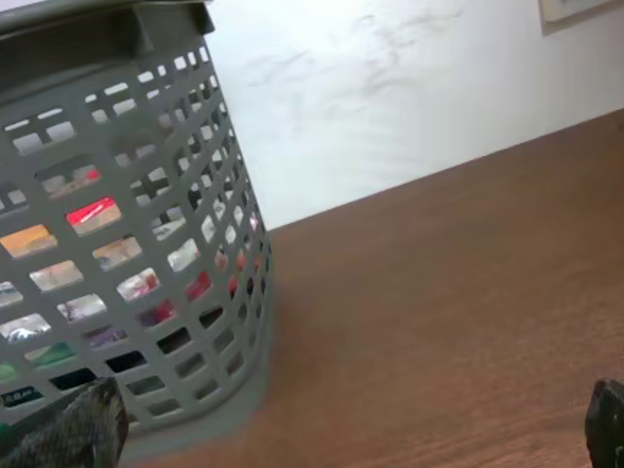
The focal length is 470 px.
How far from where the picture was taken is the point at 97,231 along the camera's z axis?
0.810 ft

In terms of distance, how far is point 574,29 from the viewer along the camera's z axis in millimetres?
554

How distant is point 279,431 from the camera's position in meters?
0.336

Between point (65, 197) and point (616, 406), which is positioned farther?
point (65, 197)

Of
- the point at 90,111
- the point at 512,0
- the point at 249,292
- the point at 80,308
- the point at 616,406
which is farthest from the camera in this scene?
the point at 512,0

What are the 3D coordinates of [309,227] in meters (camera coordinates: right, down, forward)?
(-0.001, -0.009, 0.613)

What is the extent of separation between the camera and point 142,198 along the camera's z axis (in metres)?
0.262

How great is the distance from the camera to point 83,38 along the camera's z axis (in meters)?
0.223

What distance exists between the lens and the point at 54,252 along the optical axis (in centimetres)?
24.8

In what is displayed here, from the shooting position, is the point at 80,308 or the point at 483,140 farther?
the point at 483,140

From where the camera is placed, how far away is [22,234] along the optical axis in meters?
0.252

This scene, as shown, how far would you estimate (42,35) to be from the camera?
0.692ft

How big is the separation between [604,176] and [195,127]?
1.355ft

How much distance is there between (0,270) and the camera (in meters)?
0.253

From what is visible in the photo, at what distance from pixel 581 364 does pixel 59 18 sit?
340mm

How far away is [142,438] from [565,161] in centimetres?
51.5

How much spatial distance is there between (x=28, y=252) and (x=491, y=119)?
0.541 m

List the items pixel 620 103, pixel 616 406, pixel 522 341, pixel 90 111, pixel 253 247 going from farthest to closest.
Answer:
pixel 620 103
pixel 253 247
pixel 522 341
pixel 90 111
pixel 616 406

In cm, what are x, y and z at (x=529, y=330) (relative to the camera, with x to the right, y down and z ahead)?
(15.9, 7.0, 32.8)

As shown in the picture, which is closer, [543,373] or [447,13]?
[543,373]

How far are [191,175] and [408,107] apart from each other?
37.2 centimetres

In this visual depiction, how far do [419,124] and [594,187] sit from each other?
0.742 feet

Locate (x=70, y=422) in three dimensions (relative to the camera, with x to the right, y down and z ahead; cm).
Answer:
(-4.0, 3.1, 8.2)
